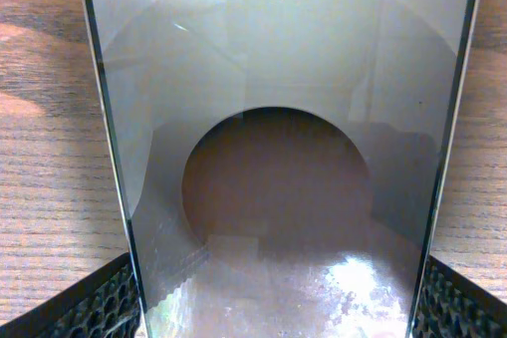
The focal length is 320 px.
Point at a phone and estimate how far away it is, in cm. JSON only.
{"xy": [280, 82], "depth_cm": 6.9}
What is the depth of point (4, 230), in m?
0.092
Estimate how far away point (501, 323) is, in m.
0.061
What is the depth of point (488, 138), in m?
0.082
